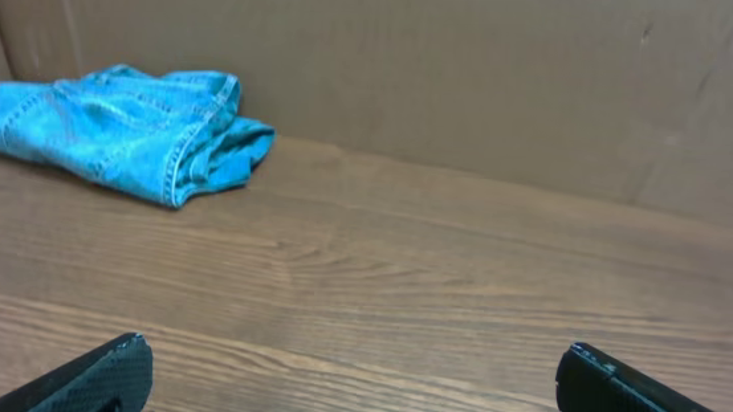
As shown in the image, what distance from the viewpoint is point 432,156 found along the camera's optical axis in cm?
61.3

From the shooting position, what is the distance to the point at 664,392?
70 mm

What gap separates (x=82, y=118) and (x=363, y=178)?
0.322 meters

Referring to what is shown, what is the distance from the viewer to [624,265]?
479mm

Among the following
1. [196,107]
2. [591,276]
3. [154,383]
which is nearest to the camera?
[154,383]

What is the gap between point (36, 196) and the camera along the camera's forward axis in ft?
1.292

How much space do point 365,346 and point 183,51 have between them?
0.464 metres

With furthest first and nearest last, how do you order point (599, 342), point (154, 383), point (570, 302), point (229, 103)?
1. point (229, 103)
2. point (570, 302)
3. point (599, 342)
4. point (154, 383)

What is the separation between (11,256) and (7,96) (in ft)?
0.667

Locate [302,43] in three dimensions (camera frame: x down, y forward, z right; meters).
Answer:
(-0.207, 0.545, -0.081)

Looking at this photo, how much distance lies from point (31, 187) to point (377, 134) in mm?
400

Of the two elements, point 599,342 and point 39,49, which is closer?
point 599,342

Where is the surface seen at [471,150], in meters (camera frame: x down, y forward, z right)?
(-0.078, 0.604, 0.146)

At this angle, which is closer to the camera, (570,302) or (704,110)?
(570,302)

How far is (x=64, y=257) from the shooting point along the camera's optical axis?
33.4 cm

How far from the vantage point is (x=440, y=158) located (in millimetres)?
613

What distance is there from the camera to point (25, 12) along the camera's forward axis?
1.831ft

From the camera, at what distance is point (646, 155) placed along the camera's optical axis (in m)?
0.591

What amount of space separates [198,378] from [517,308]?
0.267 metres

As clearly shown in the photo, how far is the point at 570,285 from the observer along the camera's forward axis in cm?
42.8

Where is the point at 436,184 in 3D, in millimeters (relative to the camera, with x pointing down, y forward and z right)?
(-28, 569, 92)

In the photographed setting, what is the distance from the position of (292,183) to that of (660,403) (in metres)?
0.460

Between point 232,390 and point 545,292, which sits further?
point 545,292
